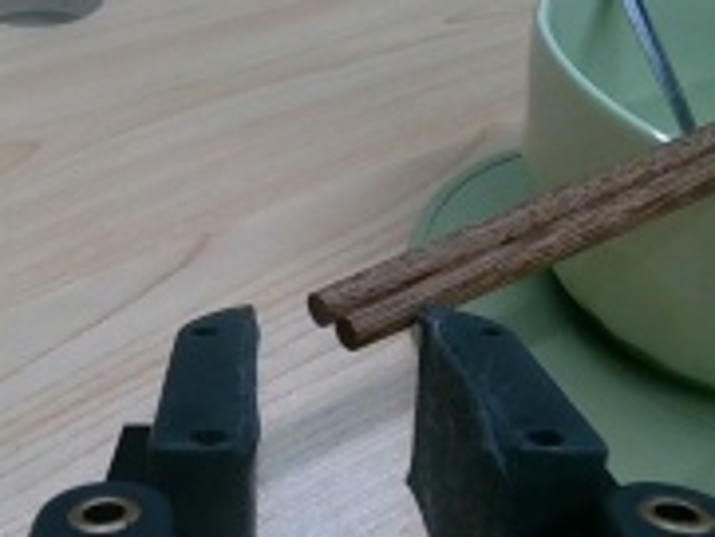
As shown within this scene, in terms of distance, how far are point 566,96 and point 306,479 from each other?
91 millimetres

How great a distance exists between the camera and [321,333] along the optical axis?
20.7 cm

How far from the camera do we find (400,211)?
24.9cm

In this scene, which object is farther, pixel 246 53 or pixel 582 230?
pixel 246 53

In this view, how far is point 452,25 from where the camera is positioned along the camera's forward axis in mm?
345

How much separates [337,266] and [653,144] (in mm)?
96

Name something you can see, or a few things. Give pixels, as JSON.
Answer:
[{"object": "chopsticks", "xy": [365, 298]}]

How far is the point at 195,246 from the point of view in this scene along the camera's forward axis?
0.223 meters

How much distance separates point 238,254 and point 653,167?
0.114 metres

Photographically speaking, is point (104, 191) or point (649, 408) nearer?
point (649, 408)

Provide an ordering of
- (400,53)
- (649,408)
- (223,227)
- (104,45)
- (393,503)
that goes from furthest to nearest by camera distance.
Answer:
(400,53) > (104,45) > (223,227) > (649,408) > (393,503)

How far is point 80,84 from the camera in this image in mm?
275

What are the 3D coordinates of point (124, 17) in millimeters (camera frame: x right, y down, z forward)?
(-86, -92, 314)

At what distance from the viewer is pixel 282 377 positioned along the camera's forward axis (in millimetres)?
194

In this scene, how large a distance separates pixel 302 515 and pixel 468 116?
0.169 meters

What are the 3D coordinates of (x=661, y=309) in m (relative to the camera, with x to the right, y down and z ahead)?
(0.059, 0.009, 0.178)

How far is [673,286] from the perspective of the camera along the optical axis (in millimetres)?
171

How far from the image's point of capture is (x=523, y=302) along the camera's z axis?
0.219 m
